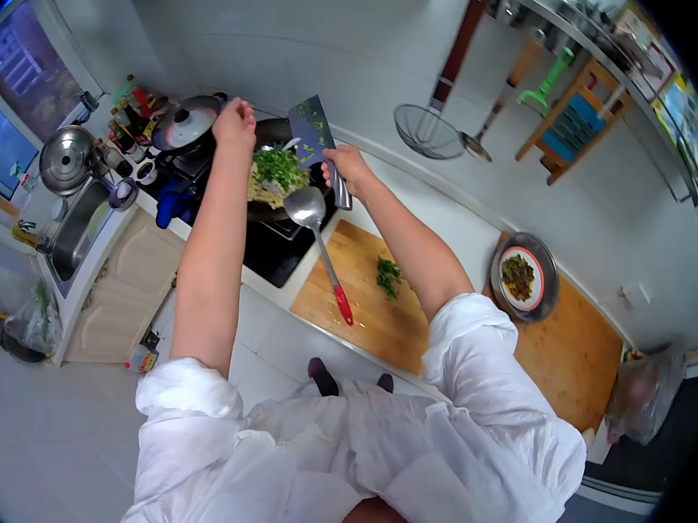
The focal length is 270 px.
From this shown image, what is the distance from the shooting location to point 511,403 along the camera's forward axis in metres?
0.18

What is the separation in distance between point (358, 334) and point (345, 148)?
0.46 meters

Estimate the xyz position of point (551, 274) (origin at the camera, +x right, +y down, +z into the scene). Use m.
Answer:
(0.694, 0.037, 0.717)

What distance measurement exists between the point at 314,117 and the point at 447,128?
271 mm

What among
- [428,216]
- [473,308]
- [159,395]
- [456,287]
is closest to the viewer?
[159,395]

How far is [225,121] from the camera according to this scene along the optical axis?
1.059ft

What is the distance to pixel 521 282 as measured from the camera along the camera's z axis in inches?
29.21

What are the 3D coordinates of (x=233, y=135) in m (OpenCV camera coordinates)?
(-0.158, -0.181, 0.323)

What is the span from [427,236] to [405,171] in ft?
1.89

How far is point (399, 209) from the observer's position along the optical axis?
392 millimetres

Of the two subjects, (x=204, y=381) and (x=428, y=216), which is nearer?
(x=204, y=381)

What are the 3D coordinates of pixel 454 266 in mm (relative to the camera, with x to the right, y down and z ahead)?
(139, 6, 333)

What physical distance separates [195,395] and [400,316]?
582 millimetres

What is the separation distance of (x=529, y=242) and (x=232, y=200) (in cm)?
84.6

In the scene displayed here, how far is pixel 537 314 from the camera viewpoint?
70.5cm

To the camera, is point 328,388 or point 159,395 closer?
point 159,395

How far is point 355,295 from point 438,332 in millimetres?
437

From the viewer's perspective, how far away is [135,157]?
0.76 meters

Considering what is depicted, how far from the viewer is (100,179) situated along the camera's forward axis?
790mm

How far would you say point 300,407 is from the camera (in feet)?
0.91

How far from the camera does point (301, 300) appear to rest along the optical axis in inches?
27.63

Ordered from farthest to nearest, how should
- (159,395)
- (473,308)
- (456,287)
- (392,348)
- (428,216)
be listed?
1. (428,216)
2. (392,348)
3. (456,287)
4. (473,308)
5. (159,395)
